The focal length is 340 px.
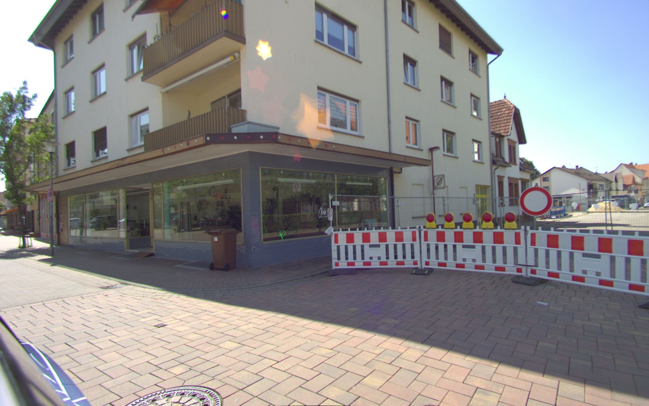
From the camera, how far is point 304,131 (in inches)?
424

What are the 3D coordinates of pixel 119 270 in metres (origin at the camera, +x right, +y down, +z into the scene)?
(-5.81, 1.94, 9.77)

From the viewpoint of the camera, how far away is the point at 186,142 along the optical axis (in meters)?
8.36

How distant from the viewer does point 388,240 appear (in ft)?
27.0

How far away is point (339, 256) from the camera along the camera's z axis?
10573mm

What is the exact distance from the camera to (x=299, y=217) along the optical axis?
15281 millimetres

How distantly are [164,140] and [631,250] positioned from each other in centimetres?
1162

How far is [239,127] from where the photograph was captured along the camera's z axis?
8412mm

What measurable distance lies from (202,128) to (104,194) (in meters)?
11.0

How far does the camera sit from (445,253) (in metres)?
11.8

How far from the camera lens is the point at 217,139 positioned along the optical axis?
7958mm

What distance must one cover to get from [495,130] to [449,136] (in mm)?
8737

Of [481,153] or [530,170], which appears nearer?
[481,153]

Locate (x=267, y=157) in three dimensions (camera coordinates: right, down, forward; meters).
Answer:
(-1.48, -1.25, 9.66)

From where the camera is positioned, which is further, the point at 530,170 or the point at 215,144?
the point at 530,170

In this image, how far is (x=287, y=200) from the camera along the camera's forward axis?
51.2 ft

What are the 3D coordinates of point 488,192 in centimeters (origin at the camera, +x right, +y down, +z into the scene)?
(1160, -65, 2318)

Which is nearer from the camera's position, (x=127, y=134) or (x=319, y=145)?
(x=319, y=145)

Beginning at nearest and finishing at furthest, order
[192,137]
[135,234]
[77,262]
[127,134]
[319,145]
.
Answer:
1. [319,145]
2. [192,137]
3. [77,262]
4. [127,134]
5. [135,234]

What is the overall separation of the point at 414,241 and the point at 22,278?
1040 centimetres

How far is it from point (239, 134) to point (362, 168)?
20.0ft

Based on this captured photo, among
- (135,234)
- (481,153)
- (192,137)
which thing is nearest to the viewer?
(192,137)

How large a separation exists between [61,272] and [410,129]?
566 inches
